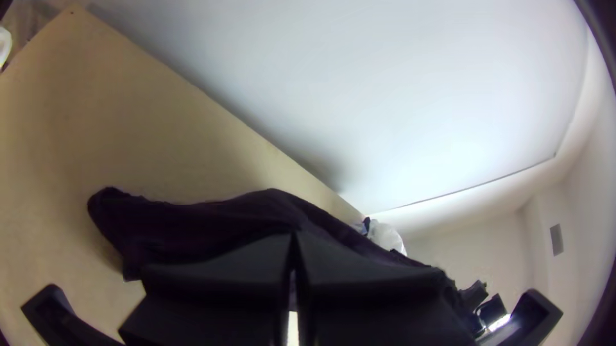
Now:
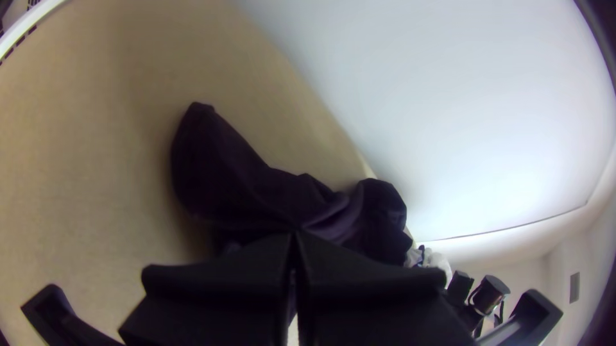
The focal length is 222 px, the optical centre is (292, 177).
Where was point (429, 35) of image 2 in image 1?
[311, 6]
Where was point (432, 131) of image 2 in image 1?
[345, 101]
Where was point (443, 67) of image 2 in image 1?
[336, 35]
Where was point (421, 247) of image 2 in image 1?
[366, 220]
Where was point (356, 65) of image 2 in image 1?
[246, 54]
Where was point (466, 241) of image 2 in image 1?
[426, 206]
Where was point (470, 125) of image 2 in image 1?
[386, 89]
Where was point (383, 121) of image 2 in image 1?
[290, 101]
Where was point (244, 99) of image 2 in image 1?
[123, 119]
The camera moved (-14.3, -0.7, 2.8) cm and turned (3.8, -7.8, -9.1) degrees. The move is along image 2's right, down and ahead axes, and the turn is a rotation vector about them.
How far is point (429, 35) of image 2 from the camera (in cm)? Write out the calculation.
In image 1: (311, 6)
Lens distortion: too large to triangulate
Depth by eye ≈ 31.2 cm
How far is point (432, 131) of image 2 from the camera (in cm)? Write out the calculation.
In image 1: (345, 101)
Lens distortion: too large to triangulate
Depth by eye ≈ 51.0 cm
